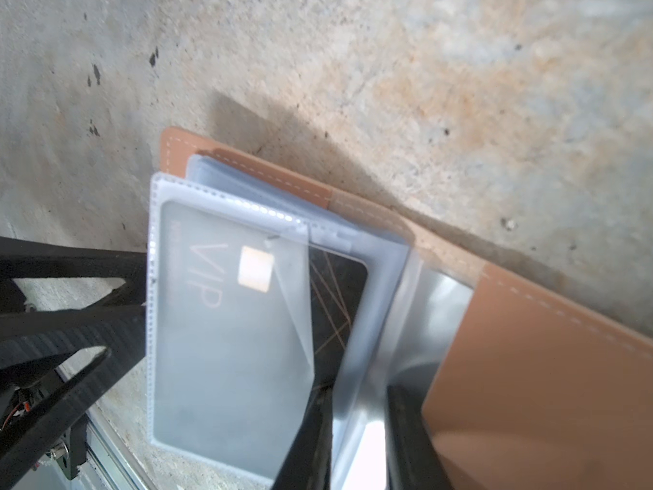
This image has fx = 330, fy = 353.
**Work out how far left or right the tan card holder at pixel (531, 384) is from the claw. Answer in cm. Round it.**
Right 4 cm

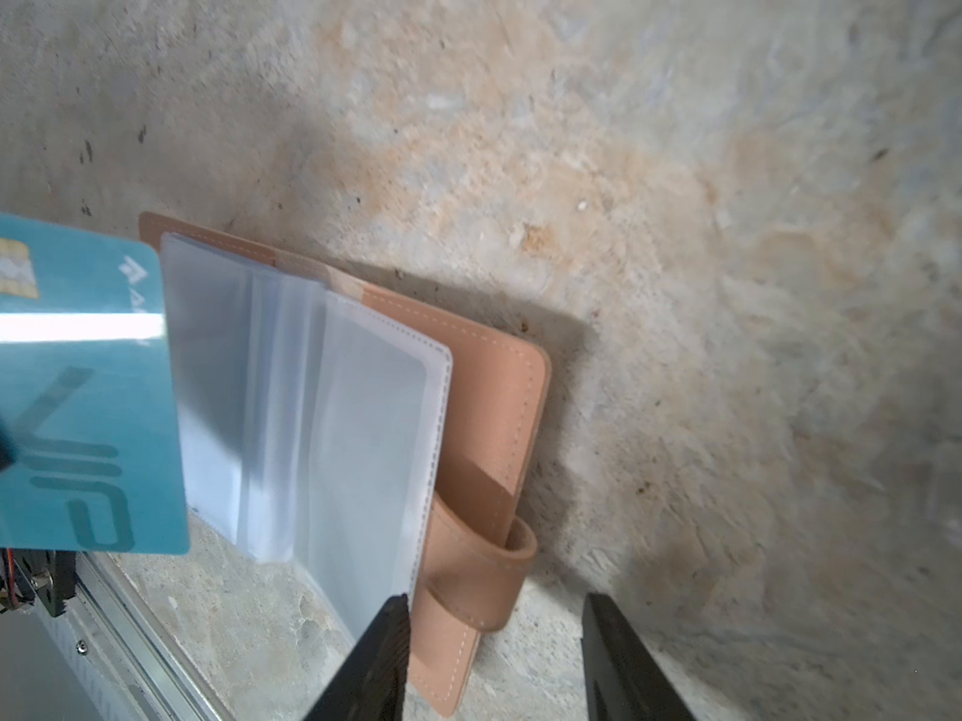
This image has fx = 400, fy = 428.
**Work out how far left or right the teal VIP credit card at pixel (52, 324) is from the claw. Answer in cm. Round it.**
Left 10 cm

